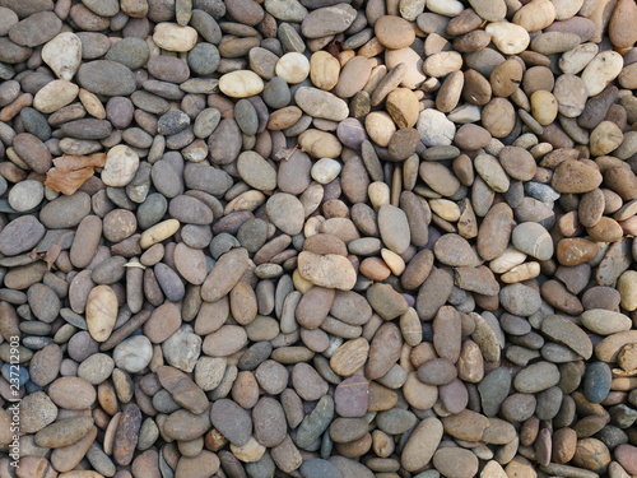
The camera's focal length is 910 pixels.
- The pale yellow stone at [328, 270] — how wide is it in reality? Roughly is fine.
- 3 cm
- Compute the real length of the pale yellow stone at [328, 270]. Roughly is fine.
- 5 cm
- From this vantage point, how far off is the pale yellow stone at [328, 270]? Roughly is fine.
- 78 cm
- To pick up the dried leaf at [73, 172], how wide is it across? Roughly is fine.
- 3 cm
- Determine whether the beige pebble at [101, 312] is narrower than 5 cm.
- yes
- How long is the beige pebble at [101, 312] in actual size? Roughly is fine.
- 5 cm
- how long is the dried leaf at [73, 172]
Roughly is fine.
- 6 cm
